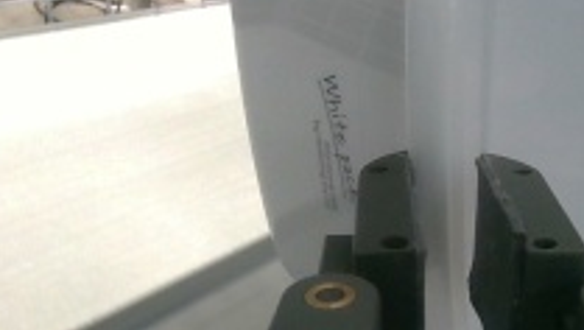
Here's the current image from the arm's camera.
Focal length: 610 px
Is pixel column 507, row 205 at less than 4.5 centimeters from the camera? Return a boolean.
False
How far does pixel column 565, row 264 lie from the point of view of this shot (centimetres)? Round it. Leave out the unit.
7
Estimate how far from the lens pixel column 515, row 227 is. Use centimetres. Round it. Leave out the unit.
8
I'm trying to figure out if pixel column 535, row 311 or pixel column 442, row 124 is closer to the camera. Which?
pixel column 535, row 311
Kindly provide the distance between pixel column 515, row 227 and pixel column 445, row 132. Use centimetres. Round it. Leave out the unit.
4
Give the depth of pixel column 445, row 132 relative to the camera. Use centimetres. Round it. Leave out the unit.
11
